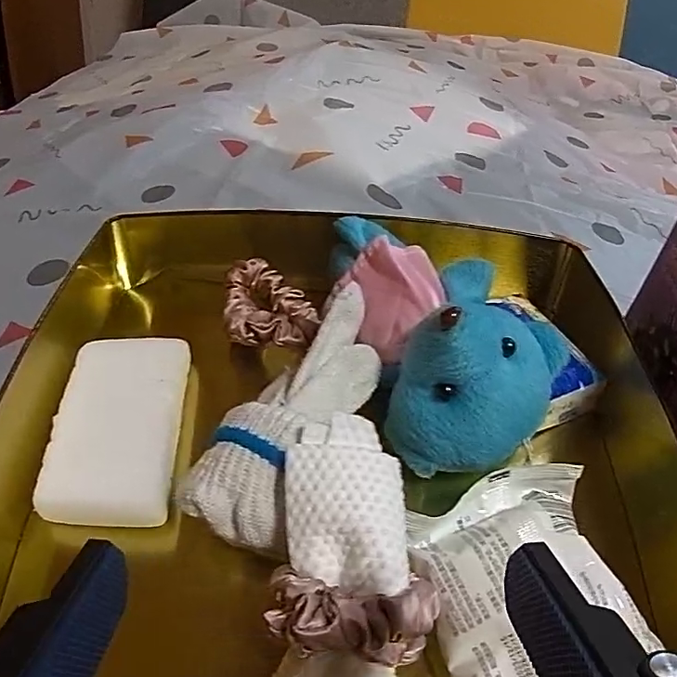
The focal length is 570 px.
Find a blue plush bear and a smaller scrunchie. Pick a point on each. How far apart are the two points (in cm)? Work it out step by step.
Blue plush bear: pixel (475, 371), depth ≈ 21.0 cm
Smaller scrunchie: pixel (253, 317), depth ≈ 27.2 cm
Gap in the image plane ≈ 9.4 cm
Depth gap = 27.2 − 21.0 = 6.2 cm
Distance = √(gap in the image plane² + depth gap²) = √(9.4² + 6.2²) = 11.3 cm
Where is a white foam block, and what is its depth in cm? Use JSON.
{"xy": [114, 435], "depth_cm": 23.7}
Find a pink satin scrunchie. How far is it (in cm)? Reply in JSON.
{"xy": [316, 615], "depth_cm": 16.3}
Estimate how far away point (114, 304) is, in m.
0.323
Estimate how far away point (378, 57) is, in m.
0.589
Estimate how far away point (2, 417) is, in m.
0.207
